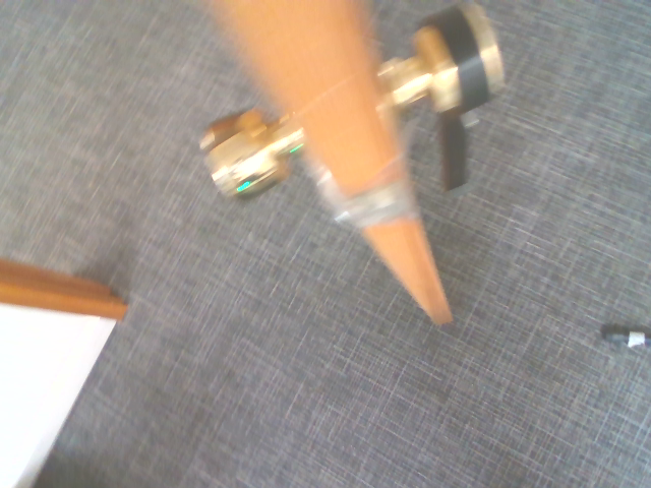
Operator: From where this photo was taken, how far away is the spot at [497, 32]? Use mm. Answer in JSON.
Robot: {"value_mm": 1343}
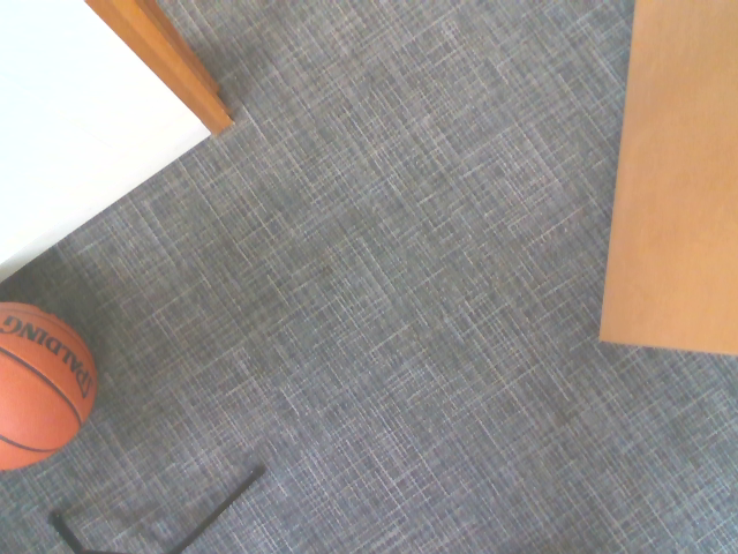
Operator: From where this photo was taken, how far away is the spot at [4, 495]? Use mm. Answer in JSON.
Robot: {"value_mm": 1129}
